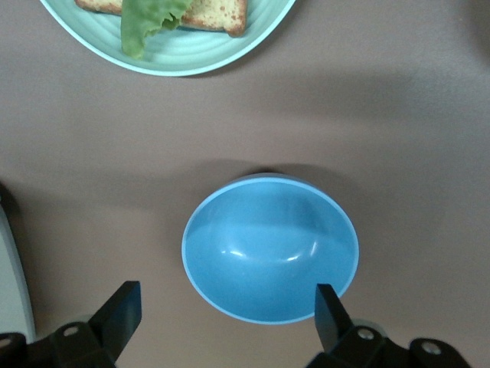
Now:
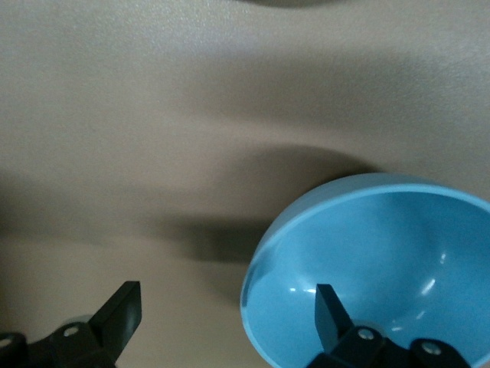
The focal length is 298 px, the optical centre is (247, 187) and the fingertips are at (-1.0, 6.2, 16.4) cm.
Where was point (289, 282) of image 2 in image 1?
[221, 245]
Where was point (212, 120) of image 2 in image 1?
[169, 148]
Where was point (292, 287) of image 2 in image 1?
[223, 250]
